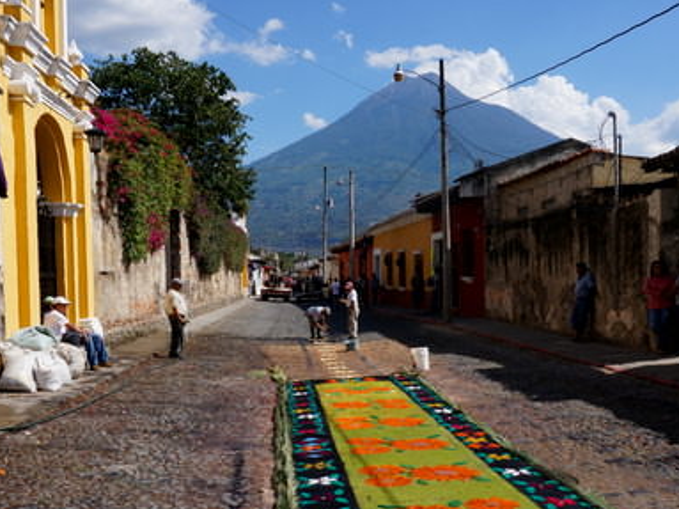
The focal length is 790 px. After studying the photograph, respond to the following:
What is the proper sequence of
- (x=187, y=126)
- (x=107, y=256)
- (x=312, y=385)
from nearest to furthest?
(x=312, y=385)
(x=107, y=256)
(x=187, y=126)

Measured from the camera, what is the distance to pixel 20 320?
10907 millimetres

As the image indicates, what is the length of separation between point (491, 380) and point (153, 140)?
450 inches

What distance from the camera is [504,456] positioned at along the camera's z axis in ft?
19.8

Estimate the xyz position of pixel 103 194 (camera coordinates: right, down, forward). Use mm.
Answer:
(-4672, -1176, 15963)

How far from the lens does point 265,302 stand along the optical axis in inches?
1731

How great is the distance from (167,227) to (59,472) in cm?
1714

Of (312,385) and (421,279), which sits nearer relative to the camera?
(312,385)

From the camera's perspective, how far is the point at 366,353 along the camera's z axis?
1447 centimetres

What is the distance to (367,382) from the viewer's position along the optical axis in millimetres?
10525

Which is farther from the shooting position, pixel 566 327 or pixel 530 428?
pixel 566 327

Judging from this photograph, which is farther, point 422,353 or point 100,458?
point 422,353

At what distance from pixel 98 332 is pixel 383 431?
6535 millimetres

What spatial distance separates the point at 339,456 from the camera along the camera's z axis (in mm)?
6208

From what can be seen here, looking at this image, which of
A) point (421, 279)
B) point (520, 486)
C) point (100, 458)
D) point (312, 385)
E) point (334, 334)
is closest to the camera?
point (520, 486)

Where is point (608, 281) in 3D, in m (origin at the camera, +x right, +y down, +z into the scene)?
(4.98, 0.50, 14.43)

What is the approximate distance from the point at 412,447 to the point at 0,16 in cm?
786

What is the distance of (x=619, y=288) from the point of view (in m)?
14.0

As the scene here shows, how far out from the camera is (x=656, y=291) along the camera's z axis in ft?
39.3

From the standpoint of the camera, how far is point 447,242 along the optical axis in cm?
1984

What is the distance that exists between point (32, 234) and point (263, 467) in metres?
6.61

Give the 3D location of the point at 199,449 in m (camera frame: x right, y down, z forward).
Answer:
(-1.16, 1.62, 6.51)

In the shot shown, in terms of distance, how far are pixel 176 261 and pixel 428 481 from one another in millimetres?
20523
